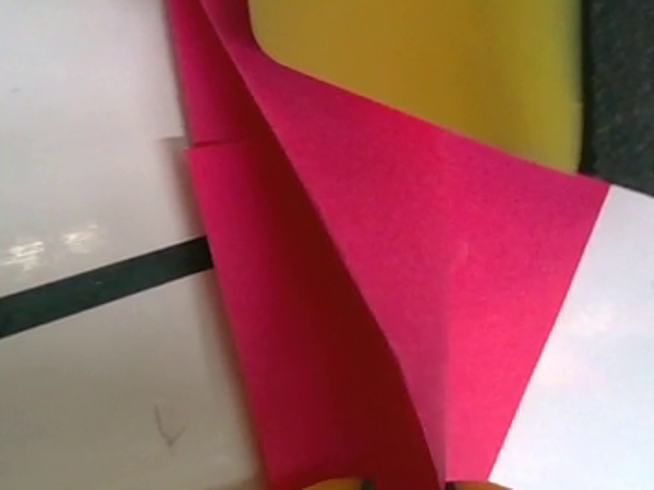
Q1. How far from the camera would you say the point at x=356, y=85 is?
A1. 7cm

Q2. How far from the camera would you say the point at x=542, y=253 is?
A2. 12cm

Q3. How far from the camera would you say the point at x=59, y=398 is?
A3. 8cm

